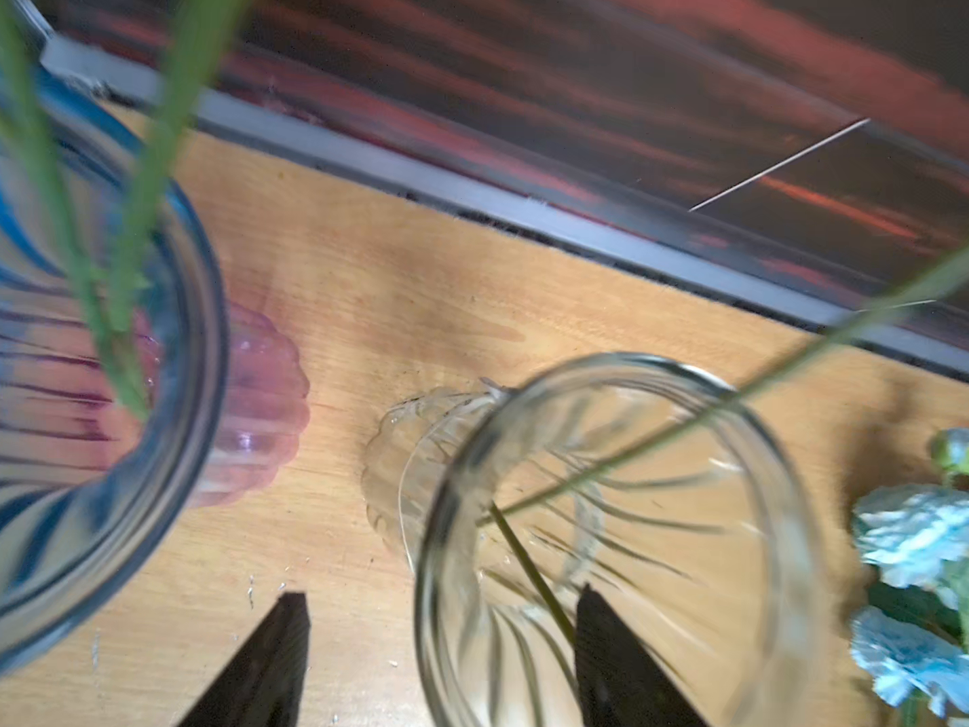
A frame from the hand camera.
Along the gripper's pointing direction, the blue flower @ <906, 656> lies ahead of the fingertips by 5.3 inches.
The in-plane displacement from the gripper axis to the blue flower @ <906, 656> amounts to 13.4 inches right and 9.4 inches down.
